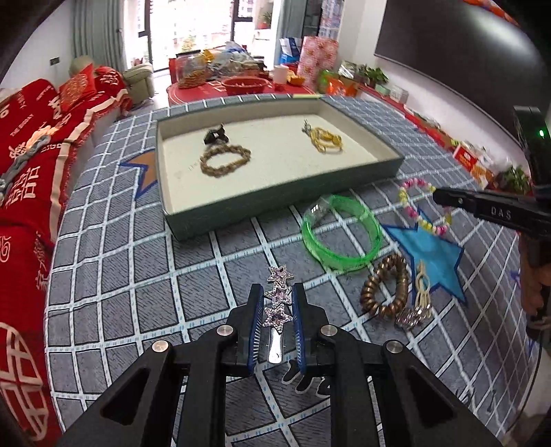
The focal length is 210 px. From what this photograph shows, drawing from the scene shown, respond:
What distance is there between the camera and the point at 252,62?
3.005 feet

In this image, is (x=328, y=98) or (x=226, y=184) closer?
(x=226, y=184)

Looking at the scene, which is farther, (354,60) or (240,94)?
(354,60)

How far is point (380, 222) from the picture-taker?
20.4cm

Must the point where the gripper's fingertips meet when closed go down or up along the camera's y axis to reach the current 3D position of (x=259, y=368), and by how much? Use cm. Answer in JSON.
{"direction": "down", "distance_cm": 5.1}

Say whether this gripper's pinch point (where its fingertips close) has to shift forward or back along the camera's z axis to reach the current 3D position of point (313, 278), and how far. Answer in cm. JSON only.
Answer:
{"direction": "forward", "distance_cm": 3.0}

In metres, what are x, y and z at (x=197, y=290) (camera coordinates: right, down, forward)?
(-0.059, 0.041, 0.145)

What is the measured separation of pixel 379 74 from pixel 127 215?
101.99 inches

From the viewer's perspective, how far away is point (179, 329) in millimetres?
127

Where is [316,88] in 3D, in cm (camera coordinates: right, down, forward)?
(48.5, -183.4, 215.4)

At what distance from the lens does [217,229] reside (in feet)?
0.583

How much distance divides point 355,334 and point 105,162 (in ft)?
1.259

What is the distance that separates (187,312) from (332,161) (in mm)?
233

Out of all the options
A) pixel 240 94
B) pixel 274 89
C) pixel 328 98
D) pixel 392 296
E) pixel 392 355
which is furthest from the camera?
pixel 274 89

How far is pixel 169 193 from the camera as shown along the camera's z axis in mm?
195

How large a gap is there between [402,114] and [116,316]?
216.9 centimetres

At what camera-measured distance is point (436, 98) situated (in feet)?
4.106

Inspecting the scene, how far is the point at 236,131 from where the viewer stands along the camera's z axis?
0.280m

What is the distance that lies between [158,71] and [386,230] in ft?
15.630

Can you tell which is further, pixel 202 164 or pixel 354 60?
pixel 354 60

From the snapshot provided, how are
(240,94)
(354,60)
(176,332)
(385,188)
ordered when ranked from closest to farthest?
(176,332)
(385,188)
(240,94)
(354,60)

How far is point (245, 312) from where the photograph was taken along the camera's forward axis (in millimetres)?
90

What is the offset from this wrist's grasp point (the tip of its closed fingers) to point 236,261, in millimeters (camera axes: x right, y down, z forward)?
(-32, -14, 32)

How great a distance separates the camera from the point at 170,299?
13.8cm

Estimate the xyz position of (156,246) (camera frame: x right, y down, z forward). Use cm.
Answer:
(-10.5, 0.9, 16.3)

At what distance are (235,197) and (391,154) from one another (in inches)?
9.16

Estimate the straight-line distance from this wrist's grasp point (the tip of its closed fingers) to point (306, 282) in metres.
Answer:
0.035
